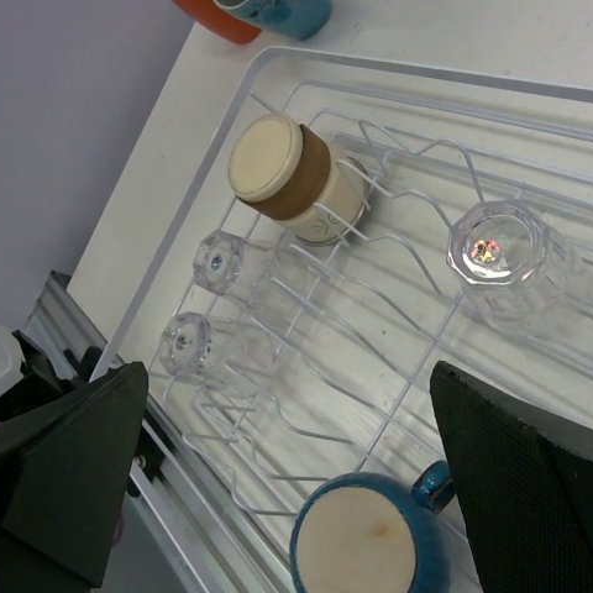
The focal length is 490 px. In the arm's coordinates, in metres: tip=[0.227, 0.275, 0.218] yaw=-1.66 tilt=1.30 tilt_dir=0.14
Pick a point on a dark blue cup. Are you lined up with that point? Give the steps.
Dark blue cup: pixel (361, 544)
Going straight down, the gripper lands at: (494, 420)
Offset right in the image ~ -0.044 m
Offset up in the image ~ -0.064 m
Image right, in the arm's axes = (cos(yaw), sin(yaw)) = (cos(-1.66), sin(-1.66)) = (-0.089, -0.996)
Image up, in the arm's axes = (-sin(yaw), cos(yaw)) = (0.996, -0.089)
Move = offset right * image right + offset up * image up = -0.044 * (-0.089, -0.996) + (-0.064) * (0.996, -0.089) = (-0.060, 0.050) m
Goal = tip + move = (0.227, 0.275) + (-0.060, 0.050) = (0.167, 0.325) m
Length of the move = sqrt((-0.060)**2 + 0.050**2) = 0.078 m
Lined up (within 0.02 m)? 0.078 >= 0.02, so no
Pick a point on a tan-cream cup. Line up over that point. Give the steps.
Tan-cream cup: pixel (287, 173)
Going straight down, the gripper lands at: (494, 420)
Offset right in the image ~ -0.077 m
Offset up in the image ~ 0.153 m
Image right, in the arm's axes = (cos(yaw), sin(yaw)) = (cos(-1.66), sin(-1.66)) = (-0.089, -0.996)
Image up, in the arm's axes = (-sin(yaw), cos(yaw)) = (0.996, -0.089)
Move = offset right * image right + offset up * image up = -0.077 * (-0.089, -0.996) + 0.153 * (0.996, -0.089) = (0.159, 0.063) m
Goal = tip + move = (0.227, 0.275) + (0.159, 0.063) = (0.386, 0.338) m
Length of the move = sqrt(0.159**2 + 0.063**2) = 0.171 m
Lined up before moving (within 0.02 m)? 0.171 >= 0.02, so no
